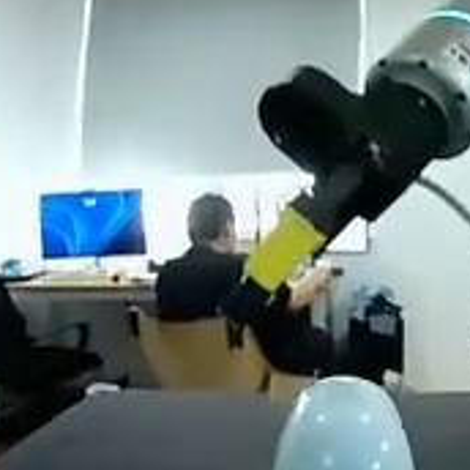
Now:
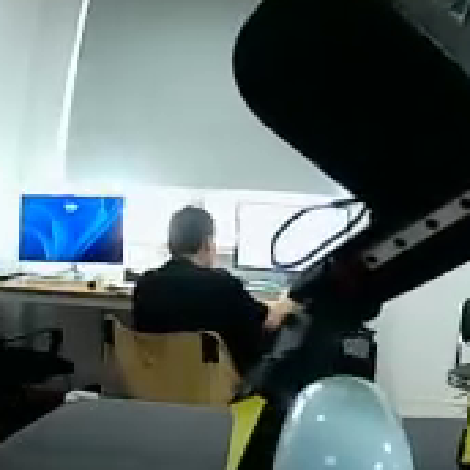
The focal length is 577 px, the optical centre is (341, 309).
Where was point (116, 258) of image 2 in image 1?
[138, 249]
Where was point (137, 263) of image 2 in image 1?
[159, 253]
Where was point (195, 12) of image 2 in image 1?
[198, 0]
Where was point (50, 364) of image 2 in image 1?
[79, 360]
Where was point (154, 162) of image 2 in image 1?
[170, 152]
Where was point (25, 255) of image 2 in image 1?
[49, 253]
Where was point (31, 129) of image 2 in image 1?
[43, 129]
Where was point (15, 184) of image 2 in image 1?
[32, 184]
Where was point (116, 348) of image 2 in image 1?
[142, 339]
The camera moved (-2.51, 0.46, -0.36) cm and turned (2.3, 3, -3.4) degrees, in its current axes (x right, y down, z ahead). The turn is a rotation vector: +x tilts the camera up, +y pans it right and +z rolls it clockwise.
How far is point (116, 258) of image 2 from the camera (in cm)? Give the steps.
Match in image 1: (138, 249)
Lens distortion: too large to triangulate
Depth ~ 276.4 cm
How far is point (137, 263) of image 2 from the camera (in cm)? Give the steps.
Match in image 1: (159, 253)
Lens distortion: too large to triangulate
Depth ~ 290.7 cm
